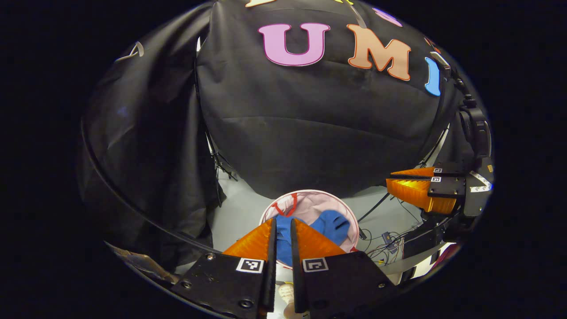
1. What distance separates the surface at x=272, y=269 from the camera? Roughly is fine. Tell me briefly.
In camera coordinates, the surface at x=272, y=269 has a depth of 5 cm.
2. Tell me how far into the scene the surface at x=224, y=255 sits, measured from the camera. Roughly is fine. Tell me briefly.
The camera sees the surface at x=224, y=255 at a depth of 5 cm.
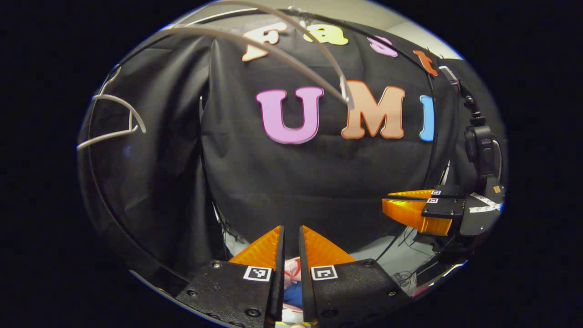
3. What distance separates the surface at x=270, y=270 from the camera? Roughly is fine. Tell me briefly.
In camera coordinates, the surface at x=270, y=270 has a depth of 5 cm.
4. Tell me how far into the scene the surface at x=328, y=261 sits, measured from the camera. Roughly is fine. Tell me briefly.
The camera sees the surface at x=328, y=261 at a depth of 7 cm.
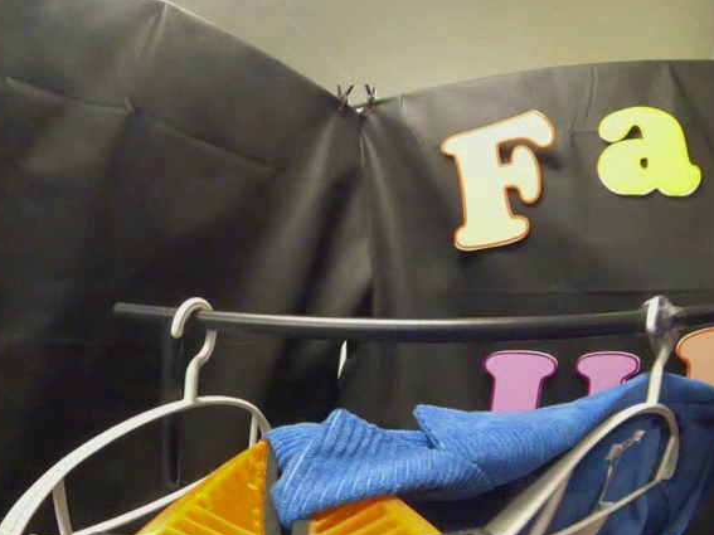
5. What distance separates the rail @ x=462, y=326 from the camera? Roughly is fine. Tell me briefly.
In camera coordinates, the rail @ x=462, y=326 has a depth of 27 cm.
6. Tell me how far into the scene the surface at x=142, y=151 sits, measured from the camera. Roughly is fine. Tell me briefly.
The camera sees the surface at x=142, y=151 at a depth of 59 cm.
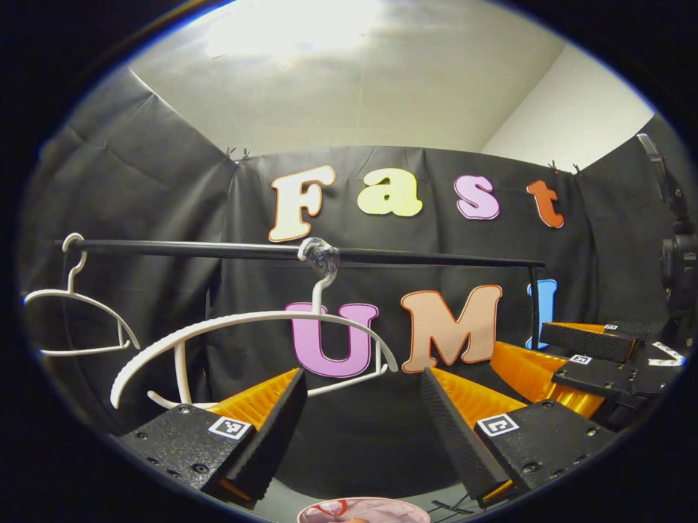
7. What distance separates the surface at x=329, y=262 from the camera? Roughly is fine. Tell me briefly.
In camera coordinates, the surface at x=329, y=262 has a depth of 25 cm.
8. Tell me how far into the scene the thin black horizontal clothes rail @ x=189, y=249 sits, measured from the camera. Roughly is fine. Tell me briefly.
The camera sees the thin black horizontal clothes rail @ x=189, y=249 at a depth of 21 cm.
